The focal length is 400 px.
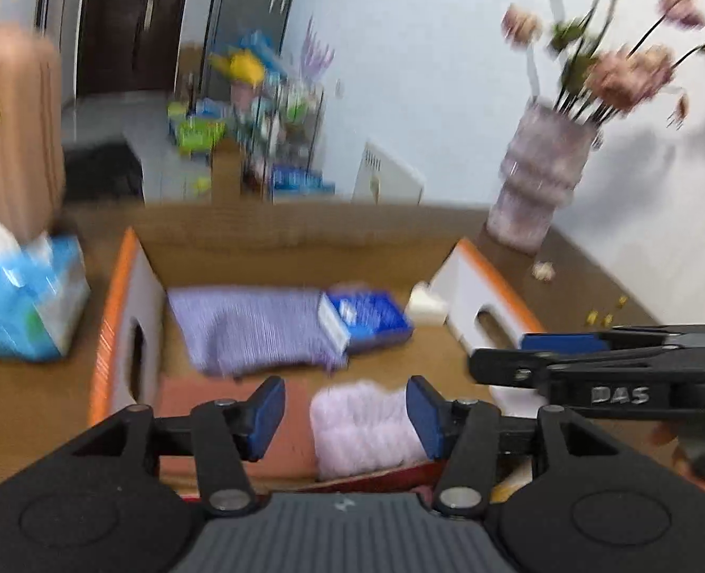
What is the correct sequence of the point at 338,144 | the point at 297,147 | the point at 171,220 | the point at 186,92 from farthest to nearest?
the point at 186,92 → the point at 297,147 → the point at 338,144 → the point at 171,220

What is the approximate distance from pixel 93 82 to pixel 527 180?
14.793 feet

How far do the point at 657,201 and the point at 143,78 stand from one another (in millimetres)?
4537

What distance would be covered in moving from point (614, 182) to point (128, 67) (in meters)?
4.475

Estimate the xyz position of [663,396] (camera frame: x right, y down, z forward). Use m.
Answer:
(0.119, 0.042, 0.111)

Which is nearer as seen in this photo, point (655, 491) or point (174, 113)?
point (655, 491)

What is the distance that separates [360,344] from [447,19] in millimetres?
1138

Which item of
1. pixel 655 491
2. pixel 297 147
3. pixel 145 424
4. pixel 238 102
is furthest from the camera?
pixel 238 102

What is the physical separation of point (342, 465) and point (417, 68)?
1287mm

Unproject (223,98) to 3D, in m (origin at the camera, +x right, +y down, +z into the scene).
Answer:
(-0.917, -1.339, 2.477)

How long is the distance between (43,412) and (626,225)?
34.25 inches

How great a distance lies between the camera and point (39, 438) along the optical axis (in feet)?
0.640

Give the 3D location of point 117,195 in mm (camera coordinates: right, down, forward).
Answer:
(-625, -243, 899)

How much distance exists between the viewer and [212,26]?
2.142m

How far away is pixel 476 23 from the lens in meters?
0.888

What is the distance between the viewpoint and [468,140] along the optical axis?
3.305ft

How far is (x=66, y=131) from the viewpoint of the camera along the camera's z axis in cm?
246.9

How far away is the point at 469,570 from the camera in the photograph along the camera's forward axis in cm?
4.3

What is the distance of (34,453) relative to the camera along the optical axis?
0.185 m

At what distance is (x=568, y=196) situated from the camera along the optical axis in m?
0.545

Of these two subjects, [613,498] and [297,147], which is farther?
[297,147]

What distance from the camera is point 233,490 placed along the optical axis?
0.061 metres
